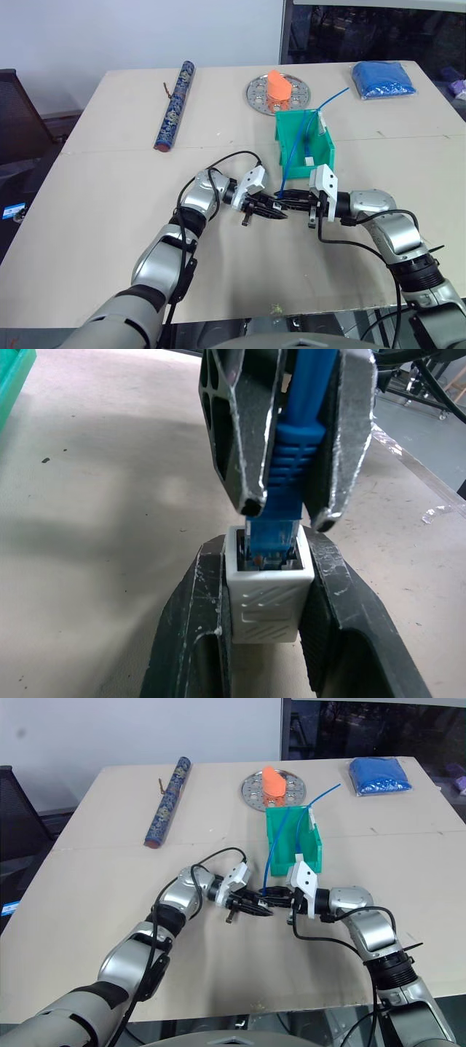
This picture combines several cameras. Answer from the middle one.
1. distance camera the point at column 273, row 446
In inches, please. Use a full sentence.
The photo places the point at column 273, row 446 at a depth of 2.2 inches.
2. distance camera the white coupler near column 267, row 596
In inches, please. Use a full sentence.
The photo places the white coupler near column 267, row 596 at a depth of 2.8 inches.
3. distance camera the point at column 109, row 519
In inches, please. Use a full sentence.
The photo places the point at column 109, row 519 at a depth of 4.4 inches.
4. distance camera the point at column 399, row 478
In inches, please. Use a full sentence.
The photo places the point at column 399, row 478 at a depth of 7.7 inches.
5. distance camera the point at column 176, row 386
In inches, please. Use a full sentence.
The photo places the point at column 176, row 386 at a depth of 8.9 inches.
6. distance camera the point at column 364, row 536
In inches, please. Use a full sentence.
The photo places the point at column 364, row 536 at a depth of 5.4 inches.
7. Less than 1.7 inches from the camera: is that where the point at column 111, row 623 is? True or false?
false
